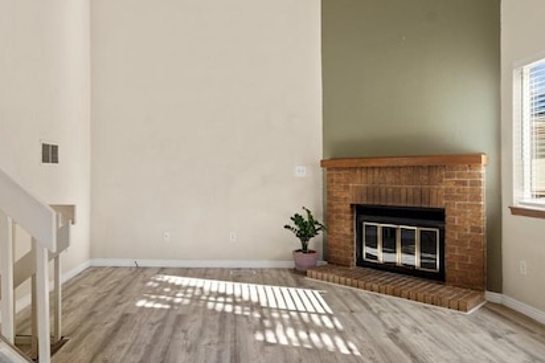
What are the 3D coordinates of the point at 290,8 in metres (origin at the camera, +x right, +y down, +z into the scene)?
(0.20, -2.19, 5.03)

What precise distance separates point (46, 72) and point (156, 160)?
1.69 m

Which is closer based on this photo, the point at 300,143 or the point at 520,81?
the point at 520,81

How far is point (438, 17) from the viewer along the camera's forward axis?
4.53 metres

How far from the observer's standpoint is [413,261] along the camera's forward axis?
14.6 ft

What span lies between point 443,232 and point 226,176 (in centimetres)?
252

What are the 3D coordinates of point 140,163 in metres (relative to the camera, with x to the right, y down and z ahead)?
(-1.72, -0.23, 4.91)

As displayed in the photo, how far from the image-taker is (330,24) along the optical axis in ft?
16.3

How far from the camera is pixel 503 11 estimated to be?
13.7ft

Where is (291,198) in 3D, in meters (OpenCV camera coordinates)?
(0.22, 0.21, 5.06)

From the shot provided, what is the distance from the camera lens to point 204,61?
497 centimetres

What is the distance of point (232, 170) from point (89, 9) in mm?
2753

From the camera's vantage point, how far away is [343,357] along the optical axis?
2606 mm

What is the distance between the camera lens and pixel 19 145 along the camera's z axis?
3.11 m

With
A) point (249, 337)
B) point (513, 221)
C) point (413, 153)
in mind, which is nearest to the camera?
point (249, 337)

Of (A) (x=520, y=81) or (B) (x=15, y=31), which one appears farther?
(A) (x=520, y=81)

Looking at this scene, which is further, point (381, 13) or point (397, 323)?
point (381, 13)

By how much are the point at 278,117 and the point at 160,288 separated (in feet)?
8.30

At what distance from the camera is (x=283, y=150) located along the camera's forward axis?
5.06 meters

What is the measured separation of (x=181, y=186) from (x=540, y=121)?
3.77 m

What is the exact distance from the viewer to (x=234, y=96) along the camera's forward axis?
501cm

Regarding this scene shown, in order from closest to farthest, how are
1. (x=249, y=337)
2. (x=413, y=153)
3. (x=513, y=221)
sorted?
(x=249, y=337)
(x=513, y=221)
(x=413, y=153)

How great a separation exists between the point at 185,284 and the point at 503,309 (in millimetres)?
3033
